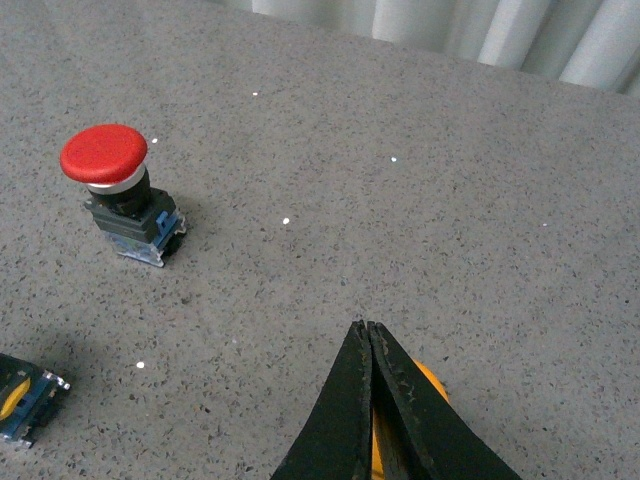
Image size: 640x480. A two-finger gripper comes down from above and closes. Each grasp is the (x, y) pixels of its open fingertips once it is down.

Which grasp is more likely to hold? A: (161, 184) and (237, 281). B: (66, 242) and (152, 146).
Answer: B

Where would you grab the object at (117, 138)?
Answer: [[62, 214], [178, 169]]

